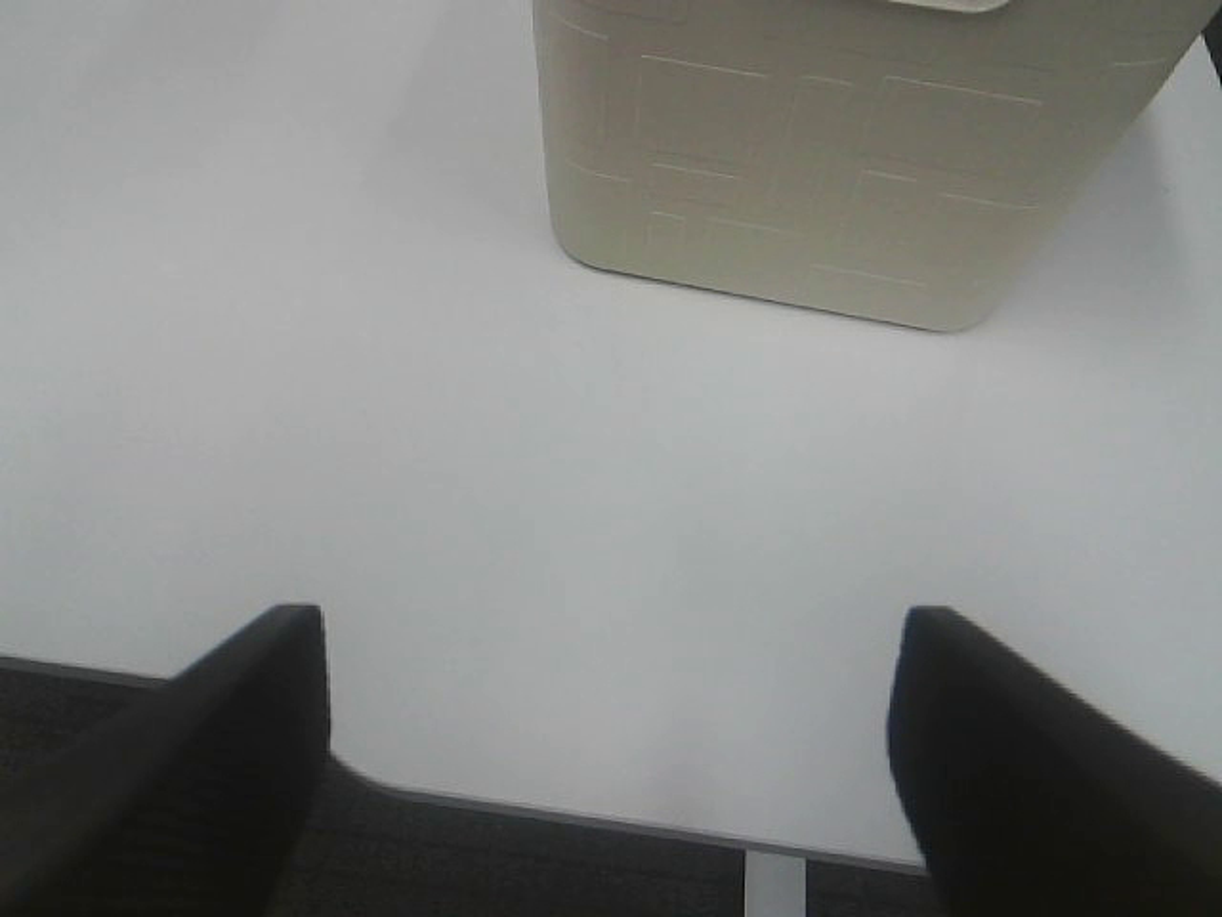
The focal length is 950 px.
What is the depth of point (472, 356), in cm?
45.2
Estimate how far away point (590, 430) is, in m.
0.432
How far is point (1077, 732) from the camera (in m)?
0.087
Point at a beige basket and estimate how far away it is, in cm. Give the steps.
Position in the image: (842, 174)
Endpoints: (545, 166), (1096, 166)
Size in the image = 1096 − 545 = 551 px
True size ≈ 22.8 cm
Depth = focal length × true size / size in the image = 950 × 22.8 / 551 = 39.3 cm
